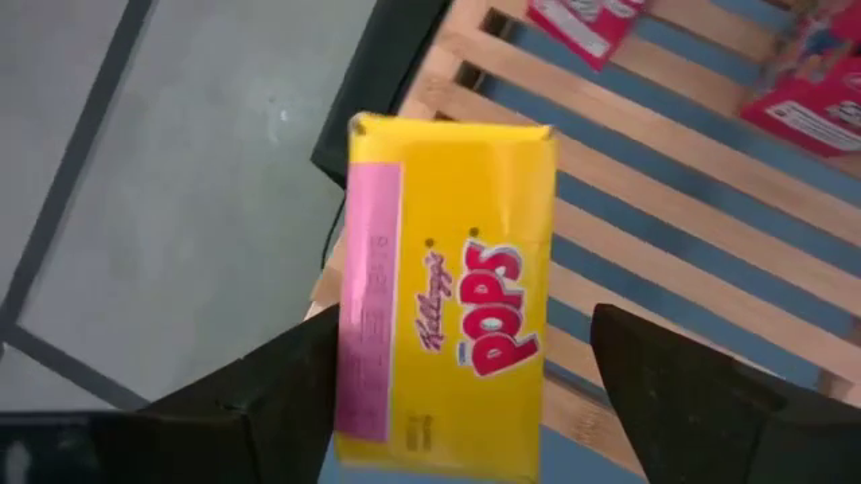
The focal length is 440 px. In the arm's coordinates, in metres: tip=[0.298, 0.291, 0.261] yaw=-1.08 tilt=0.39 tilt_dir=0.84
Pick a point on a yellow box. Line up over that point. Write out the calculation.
Yellow box: at (452, 180)
Spot straight below the gripper: (474, 322)
Offset right in the picture ≈ -0.002 m
Offset up in the picture ≈ 0.032 m
Picture right, in the arm's axes = (cos(yaw), sin(yaw)) = (cos(-1.08), sin(-1.08)) = (0.471, -0.882)
Picture up, in the arm's axes = (-sin(yaw), cos(yaw)) = (0.882, 0.471)
Move = offset right * picture right + offset up * picture up = -0.002 * (0.471, -0.882) + 0.032 * (0.882, 0.471) = (0.027, 0.017) m
Goal = tip + move = (0.298, 0.291) + (0.027, 0.017) = (0.325, 0.308) m
Length of the move = sqrt(0.027^2 + 0.017^2) = 0.032 m
Lined up already (within 0.02 m)? 0.032 >= 0.02, so no
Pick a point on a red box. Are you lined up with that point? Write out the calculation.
Red box: at (589, 24)
Spot straight below the gripper: (474, 322)
Offset right in the picture ≈ 0.043 m
Offset up in the picture ≈ 0.105 m
Picture right, in the arm's axes = (cos(yaw), sin(yaw)) = (cos(-1.08), sin(-1.08)) = (0.471, -0.882)
Picture up, in the arm's axes = (-sin(yaw), cos(yaw)) = (0.882, 0.471)
Move = offset right * picture right + offset up * picture up = 0.043 * (0.471, -0.882) + 0.105 * (0.882, 0.471) = (0.113, 0.012) m
Goal = tip + move = (0.298, 0.291) + (0.113, 0.012) = (0.411, 0.303) m
Length of the move = sqrt(0.113^2 + 0.012^2) = 0.114 m
Lined up (within 0.02 m)? 0.114 >= 0.02, so no
